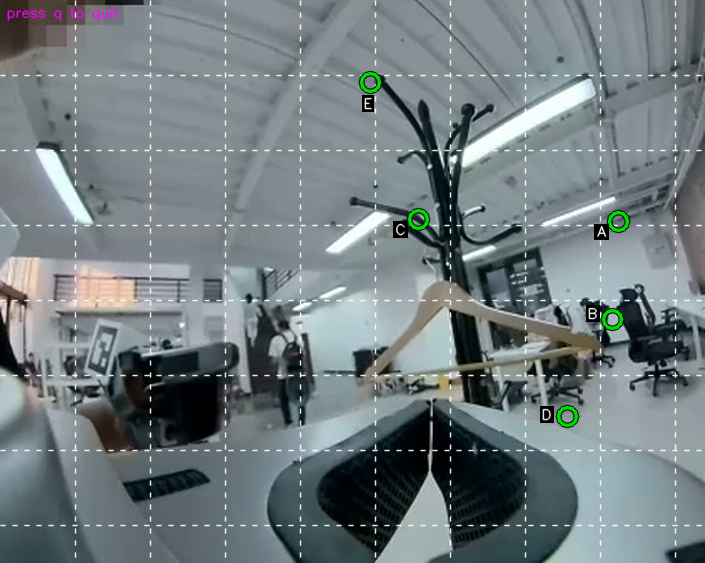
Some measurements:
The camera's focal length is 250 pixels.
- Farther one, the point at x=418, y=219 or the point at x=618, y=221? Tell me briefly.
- Probably the point at x=618, y=221.
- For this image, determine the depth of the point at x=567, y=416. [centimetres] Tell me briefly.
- I'd estimate 174 centimeters.
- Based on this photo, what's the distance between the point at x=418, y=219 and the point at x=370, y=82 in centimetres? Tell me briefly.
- 164 centimeters or so.
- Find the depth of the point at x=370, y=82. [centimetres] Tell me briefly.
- I'd say 153 centimeters.
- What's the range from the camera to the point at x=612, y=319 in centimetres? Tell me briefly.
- Maybe 300 centimeters.
